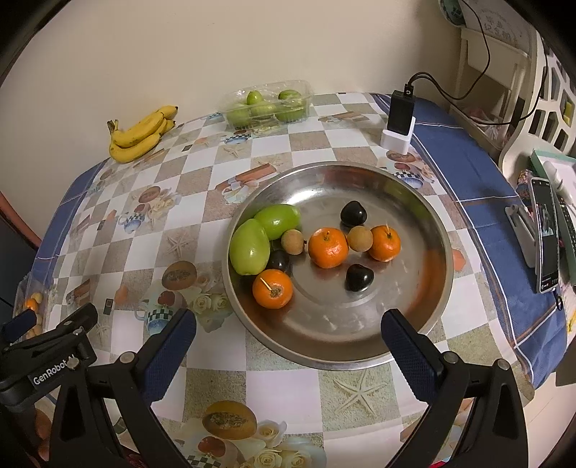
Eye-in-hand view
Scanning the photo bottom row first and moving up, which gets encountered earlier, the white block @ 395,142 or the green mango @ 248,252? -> The green mango.
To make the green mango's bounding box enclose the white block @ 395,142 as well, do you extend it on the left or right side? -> Right.
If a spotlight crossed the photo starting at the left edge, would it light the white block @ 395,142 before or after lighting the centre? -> After.
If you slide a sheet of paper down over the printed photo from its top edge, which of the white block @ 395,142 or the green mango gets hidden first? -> The white block.
